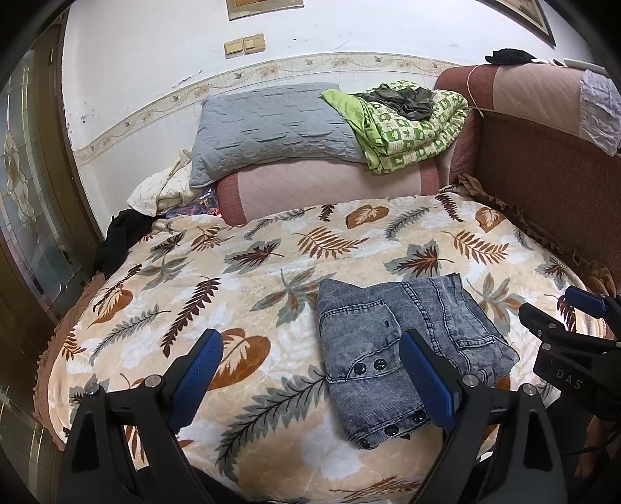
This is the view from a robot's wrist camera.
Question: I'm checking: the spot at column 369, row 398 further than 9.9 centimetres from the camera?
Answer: yes

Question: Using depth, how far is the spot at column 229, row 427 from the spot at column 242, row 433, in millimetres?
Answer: It comes to 20 millimetres.

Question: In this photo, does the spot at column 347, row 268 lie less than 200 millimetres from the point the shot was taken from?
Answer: no

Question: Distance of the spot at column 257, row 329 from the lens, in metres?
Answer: Looks like 0.383 metres.

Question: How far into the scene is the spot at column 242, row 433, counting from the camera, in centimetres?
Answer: It's 23.4 centimetres away.

